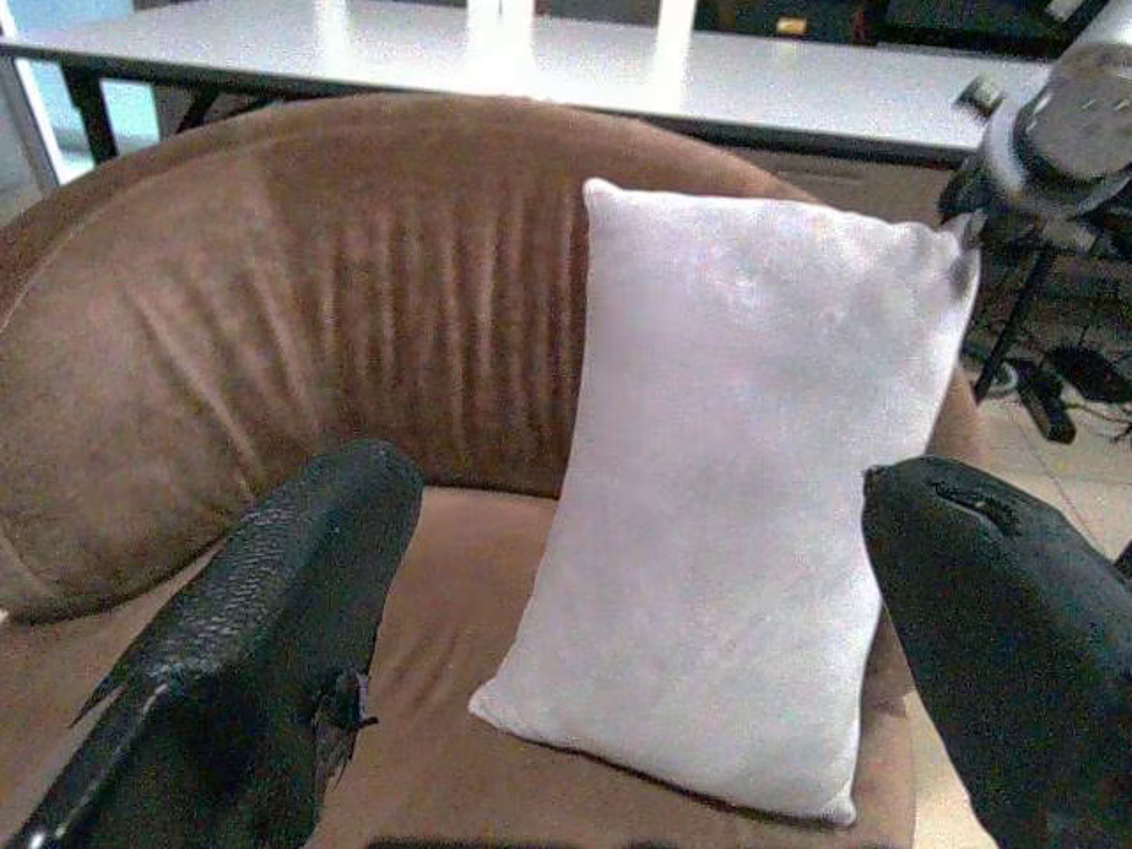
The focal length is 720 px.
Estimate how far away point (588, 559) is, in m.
0.522
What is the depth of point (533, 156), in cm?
70.1
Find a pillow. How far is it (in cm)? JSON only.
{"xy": [743, 497], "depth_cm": 48.2}
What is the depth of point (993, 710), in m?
0.074
